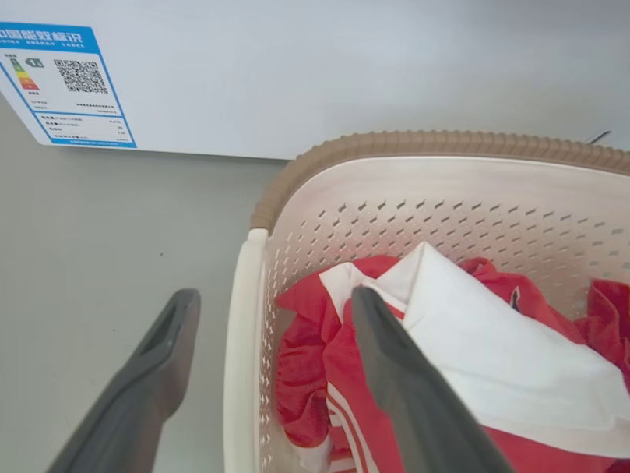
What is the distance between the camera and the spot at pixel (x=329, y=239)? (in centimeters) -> Maybe 22.6 centimeters.
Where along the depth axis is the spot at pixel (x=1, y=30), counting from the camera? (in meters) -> It's roughly 0.183 meters from the lens.
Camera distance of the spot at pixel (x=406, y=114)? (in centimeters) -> 25.5 centimeters from the camera.
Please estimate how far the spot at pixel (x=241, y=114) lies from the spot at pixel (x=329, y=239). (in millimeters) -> approx 107 millimeters
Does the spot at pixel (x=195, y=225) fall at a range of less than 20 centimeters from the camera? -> No.
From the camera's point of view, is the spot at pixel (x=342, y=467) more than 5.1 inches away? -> Yes.
